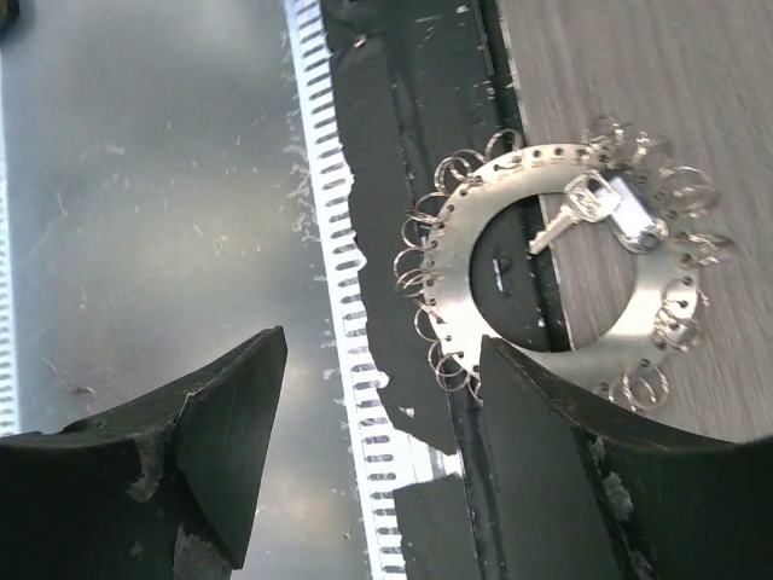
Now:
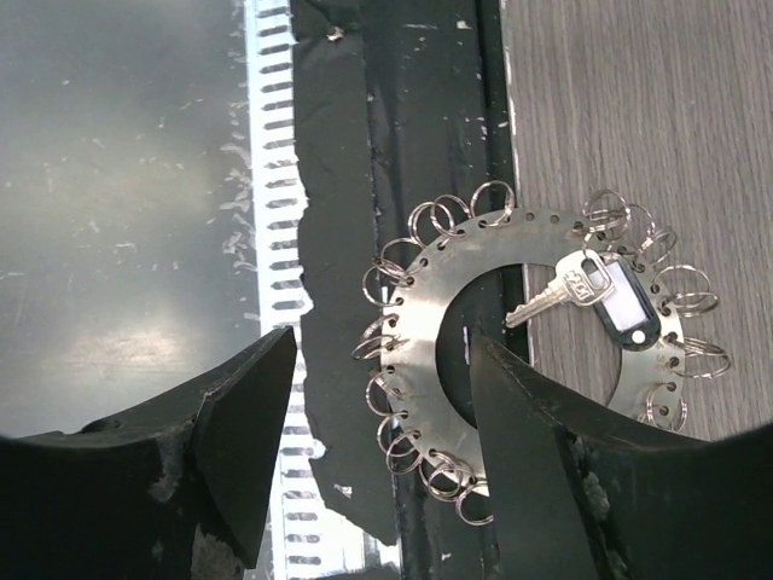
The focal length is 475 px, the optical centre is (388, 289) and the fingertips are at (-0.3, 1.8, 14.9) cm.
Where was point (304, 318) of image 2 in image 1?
[361, 272]
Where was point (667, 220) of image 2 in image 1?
[664, 133]
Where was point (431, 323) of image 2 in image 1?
[463, 257]
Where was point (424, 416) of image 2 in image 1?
[466, 338]
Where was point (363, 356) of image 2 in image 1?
[409, 295]
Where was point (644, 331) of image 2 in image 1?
[653, 235]
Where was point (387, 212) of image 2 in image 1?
[418, 174]
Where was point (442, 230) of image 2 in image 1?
[462, 178]
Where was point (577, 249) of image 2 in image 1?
[582, 173]
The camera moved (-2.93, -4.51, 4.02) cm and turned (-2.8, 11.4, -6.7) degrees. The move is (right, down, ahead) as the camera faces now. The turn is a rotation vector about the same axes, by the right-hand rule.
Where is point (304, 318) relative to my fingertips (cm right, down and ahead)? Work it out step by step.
Same point in image 1: (361, 272)
Lens distortion: small
Corrected for the turn = (361, 272) rotated by (2.8, -11.4, 6.7) degrees = (267, 239)
Shift in y = 239 - 318 = -79 px
Pixels from centre = 239 - 289 = -50 px
Depth = (focal length · move down - pixels from centre · move ahead) / shift = (475 · (-4.51) - (-50) · 4.02) / (-79) = (-2142.25 - (-201)) / (-79) = -1941.25 / (-79) = 24.6 cm
Right of the camera = (x - centre x) · depth / focal length = (304 - 388) · 24.6 / 475 = -4.4 cm
Down from the camera = (y - centre y) · depth / focal length = (318 - 289) · 24.6 / 475 = 1.5 cm
Offset = (right, down, depth) - fingertips = (-4.4, 1.5, 24.6) - (-0.3, 1.8, 14.9) = (-4.1, -0.3, 9.7) cm
Between the fingers? no
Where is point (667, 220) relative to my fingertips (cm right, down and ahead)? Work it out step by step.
Same point in image 1: (664, 133)
Lens distortion: small
Corrected for the turn = (664, 133) rotated by (2.8, -11.4, 6.7) degrees = (568, 148)
Shift in x = 568 - 667 = -99 px
Pixels from centre = 568 - 388 = 180 px
Depth = (focal length · move right - pixels from centre · move ahead) / shift = (475 · (-2.93) - 180 · 4.02) / (-99) = (-1391.75 - 723.6) / (-99) = -2115.35 / (-99) = 21.4 cm
Right of the camera ≈ 12.8 cm
Down from the camera ≈ -3.1 cm
Offset = (right, down, depth) - fingertips = (12.8, -3.1, 21.4) - (-0.3, 1.8, 14.9) = (13.1, -4.9, 6.5) cm
Between the fingers? no
